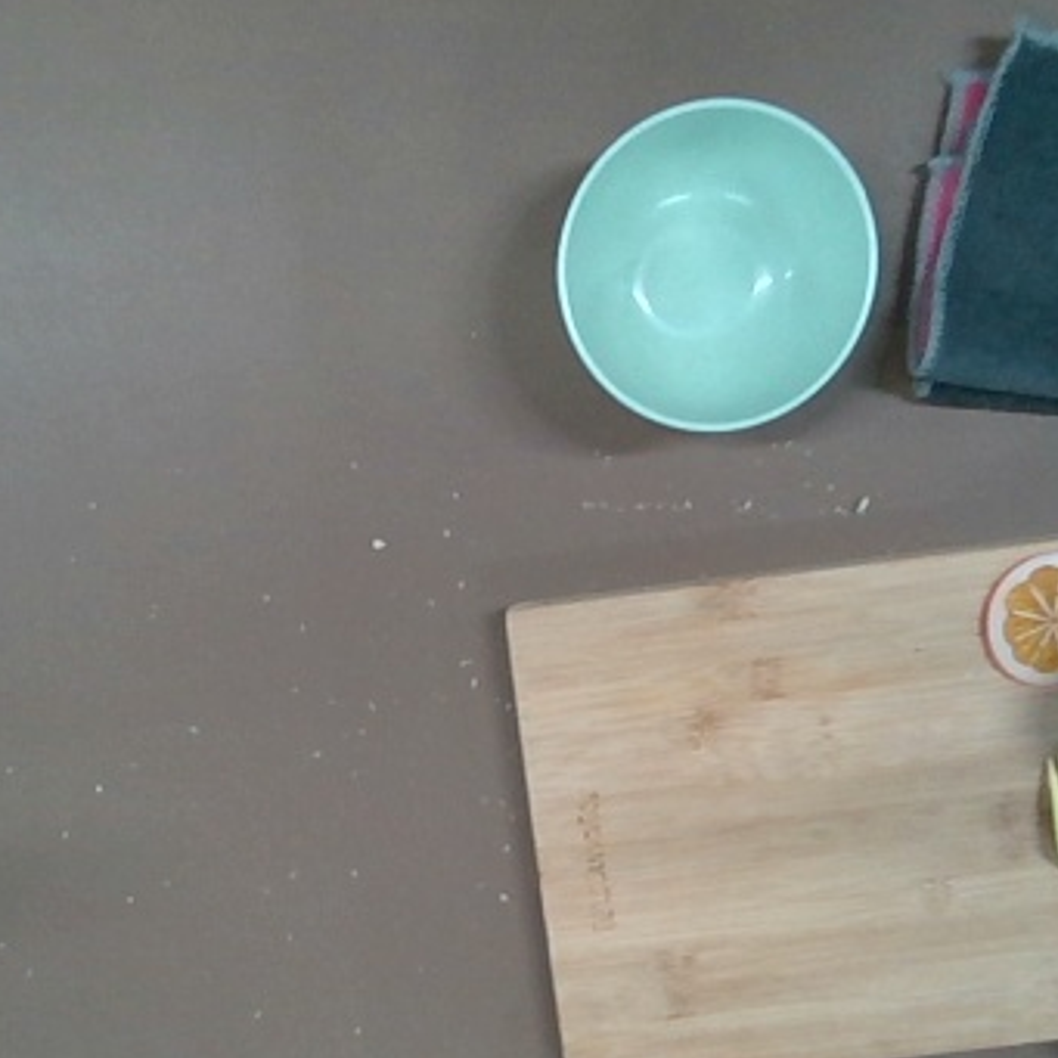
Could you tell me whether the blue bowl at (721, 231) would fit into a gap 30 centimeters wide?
yes
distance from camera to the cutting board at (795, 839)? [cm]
Its depth is about 54.1 centimeters.
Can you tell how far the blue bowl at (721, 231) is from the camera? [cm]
Roughly 48.3 centimeters from the viewpoint.
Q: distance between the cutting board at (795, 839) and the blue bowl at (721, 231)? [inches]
It comes to 10.4 inches.
